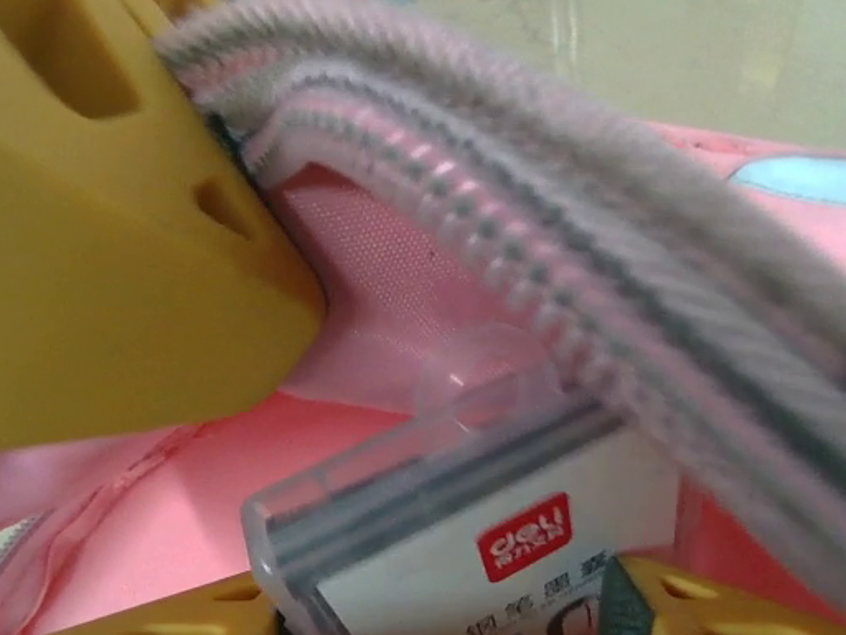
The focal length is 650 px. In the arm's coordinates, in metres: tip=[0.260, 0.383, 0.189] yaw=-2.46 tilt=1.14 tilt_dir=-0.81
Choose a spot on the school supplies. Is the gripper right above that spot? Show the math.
School supplies: at (488, 566)
Where the gripper would land: (473, 602)
Error right in the image ≈ 0.005 m
Error up in the image ≈ -0.002 m
Image right, in the arm's axes = (cos(yaw), sin(yaw)) = (cos(-2.46), sin(-2.46)) = (-0.777, -0.630)
Image up, in the arm's axes = (-sin(yaw), cos(yaw)) = (0.630, -0.777)
Move = error right × image right + error up × image up = 0.005 × (-0.777, -0.630) + (-0.002) × (0.630, -0.777) = (-0.005, -0.002) m
Target = tip + move = (0.260, 0.383) + (-0.005, -0.002) = (0.255, 0.381) m
Distance to move = √((-0.005)² + (-0.002)²) = 0.005 m
Lined up (within 0.02 m)? 0.005 < 0.02, so yes
